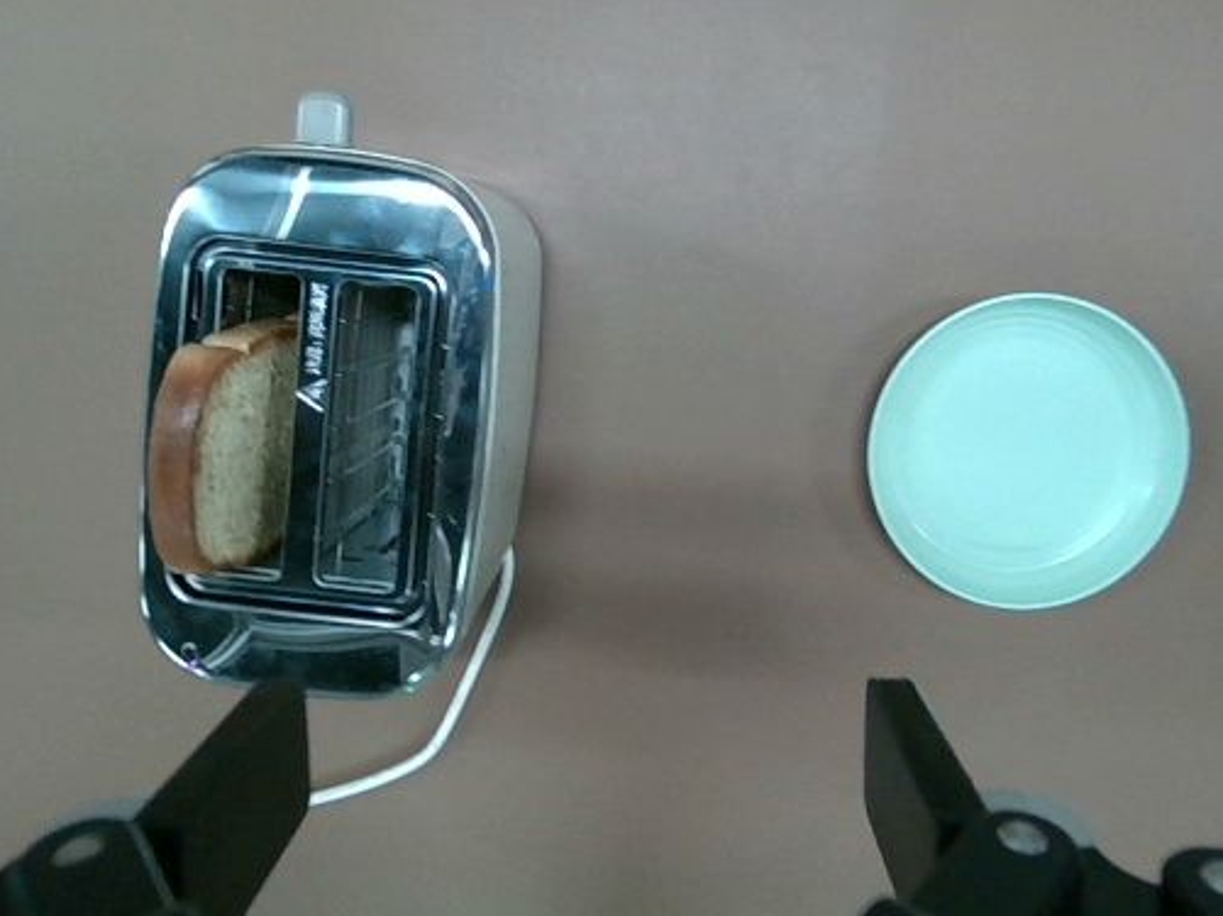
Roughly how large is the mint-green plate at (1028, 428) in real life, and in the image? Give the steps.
Physical size ≈ 19.8 cm
Opposite edges: (870, 450), (1187, 450)
Size in pixels = 1187 − 870 = 317 px
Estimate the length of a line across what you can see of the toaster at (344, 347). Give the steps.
Physical size ≈ 24.8 cm
Opposite edges: (315, 693), (361, 150)
Size in pixels = √((361 − 315)² + (693 − 150)²) = 545 px
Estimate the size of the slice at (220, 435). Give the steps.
Physical size ≈ 10.2 cm
Opposite edges: (213, 570), (227, 331)
Size in pixels = √((227 − 213)² + (570 − 331)²) = 239 px
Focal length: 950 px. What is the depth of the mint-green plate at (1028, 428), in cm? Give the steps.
Depth = focal length × physical size / size in pixels = 950 × 19.8 / 317 = 59.3 cm
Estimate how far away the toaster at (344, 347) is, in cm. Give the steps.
Depth = focal length × physical size / size in pixels = 950 × 24.8 / 545 = 43.2 cm
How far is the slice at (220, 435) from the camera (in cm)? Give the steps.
Depth = focal length × physical size / size in pixels = 950 × 10.2 / 239 = 40.5 cm
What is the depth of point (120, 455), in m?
0.607
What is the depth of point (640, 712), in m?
0.621
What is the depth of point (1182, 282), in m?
0.594
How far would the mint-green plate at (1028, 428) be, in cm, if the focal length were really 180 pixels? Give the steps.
Depth = focal length × physical size / size in pixels = 180 × 19.8 / 317 = 11.2 cm
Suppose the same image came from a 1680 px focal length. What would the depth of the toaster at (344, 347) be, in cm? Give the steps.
Depth = focal length × physical size / size in pixels = 1680 × 24.8 / 545 = 76.4 cm
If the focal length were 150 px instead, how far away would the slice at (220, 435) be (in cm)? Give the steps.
Depth = focal length × physical size / size in pixels = 150 × 10.2 / 239 = 6.4 cm
